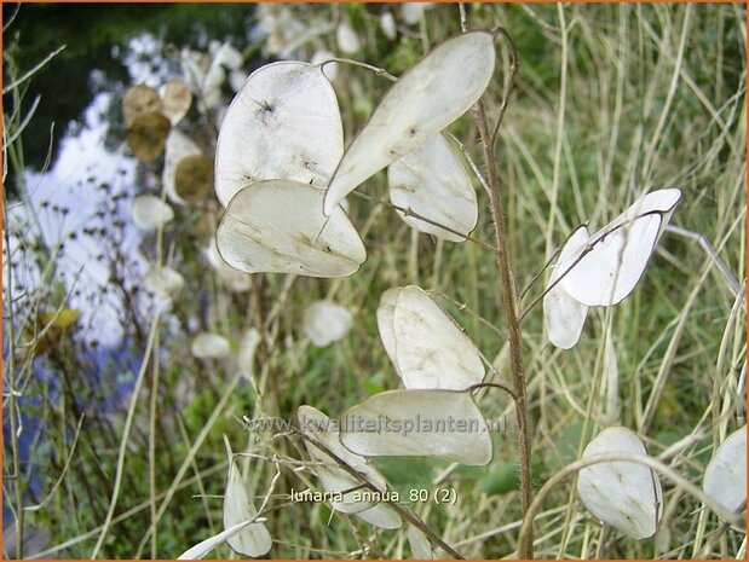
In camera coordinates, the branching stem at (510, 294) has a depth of 0.29 meters.
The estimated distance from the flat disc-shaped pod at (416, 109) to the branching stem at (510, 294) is 0.05 meters.
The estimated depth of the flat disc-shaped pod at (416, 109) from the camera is 0.25 meters.
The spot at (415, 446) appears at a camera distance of 0.28 meters.
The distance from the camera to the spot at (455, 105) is 0.26 meters.
